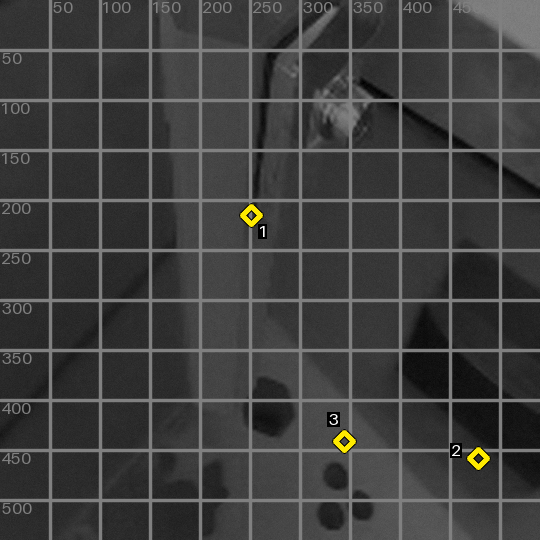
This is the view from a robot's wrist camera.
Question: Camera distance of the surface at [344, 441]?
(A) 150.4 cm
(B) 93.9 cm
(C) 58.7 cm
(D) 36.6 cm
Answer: (D)

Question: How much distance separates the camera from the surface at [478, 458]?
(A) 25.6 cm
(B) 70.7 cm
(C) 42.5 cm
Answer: (C)

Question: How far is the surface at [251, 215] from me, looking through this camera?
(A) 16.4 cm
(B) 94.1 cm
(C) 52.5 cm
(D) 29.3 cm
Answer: (A)

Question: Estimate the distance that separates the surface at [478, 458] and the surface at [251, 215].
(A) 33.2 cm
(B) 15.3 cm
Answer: (A)

